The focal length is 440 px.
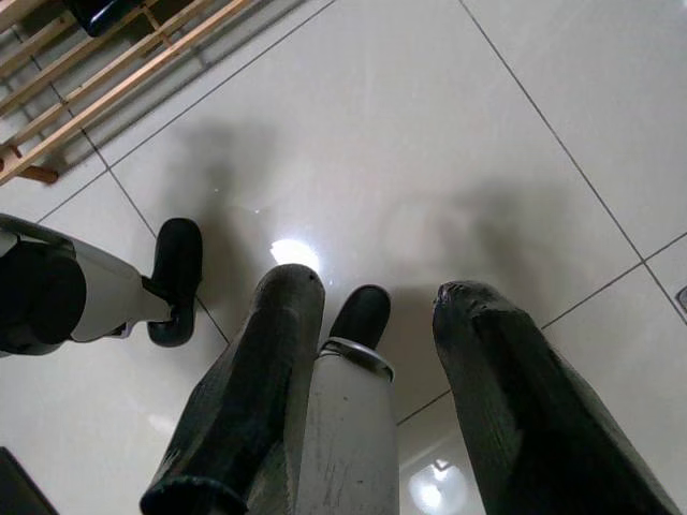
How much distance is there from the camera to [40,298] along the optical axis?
1.078ft

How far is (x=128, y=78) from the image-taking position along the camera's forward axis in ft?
1.952

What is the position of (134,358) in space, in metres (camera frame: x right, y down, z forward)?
(-0.320, 0.163, 0.665)

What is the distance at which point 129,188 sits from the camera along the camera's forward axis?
68.1cm

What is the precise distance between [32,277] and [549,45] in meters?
0.699

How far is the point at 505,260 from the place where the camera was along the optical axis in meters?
0.629

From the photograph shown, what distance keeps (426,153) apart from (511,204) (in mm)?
144

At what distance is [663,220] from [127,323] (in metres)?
0.732

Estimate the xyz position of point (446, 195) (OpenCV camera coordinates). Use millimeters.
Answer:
(151, -84, 642)

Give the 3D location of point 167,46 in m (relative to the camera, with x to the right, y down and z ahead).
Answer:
(-0.245, -0.288, 0.605)

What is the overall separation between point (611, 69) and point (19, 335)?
0.776 metres

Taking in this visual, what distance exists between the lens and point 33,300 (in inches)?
12.76

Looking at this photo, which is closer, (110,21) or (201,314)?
(110,21)

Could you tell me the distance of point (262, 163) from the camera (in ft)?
2.171

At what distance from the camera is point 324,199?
0.650 m

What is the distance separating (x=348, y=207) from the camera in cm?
64.9

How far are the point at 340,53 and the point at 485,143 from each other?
0.255m

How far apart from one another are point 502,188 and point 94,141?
630 mm

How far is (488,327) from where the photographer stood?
0.237ft
